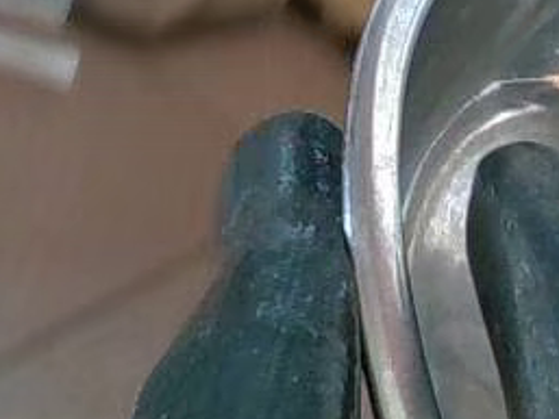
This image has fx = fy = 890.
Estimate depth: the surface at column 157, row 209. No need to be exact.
Approximately 25 centimetres.
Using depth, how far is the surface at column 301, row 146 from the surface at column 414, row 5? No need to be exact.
Approximately 3 centimetres.
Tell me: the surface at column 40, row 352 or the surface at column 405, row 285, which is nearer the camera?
The surface at column 405, row 285.
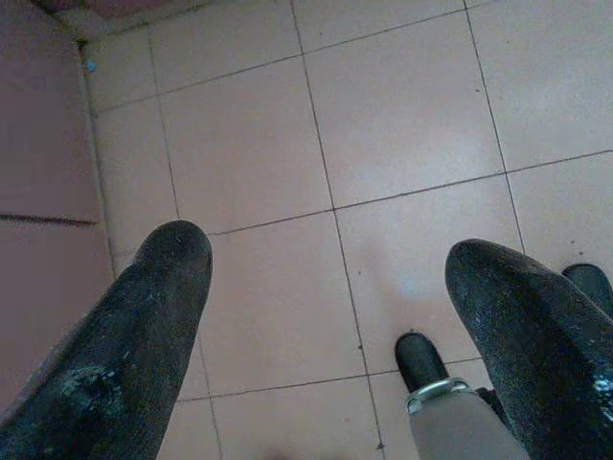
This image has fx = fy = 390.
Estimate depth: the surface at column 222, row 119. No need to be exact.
Approximately 74 centimetres.
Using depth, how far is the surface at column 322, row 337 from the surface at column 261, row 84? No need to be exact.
Approximately 49 centimetres.
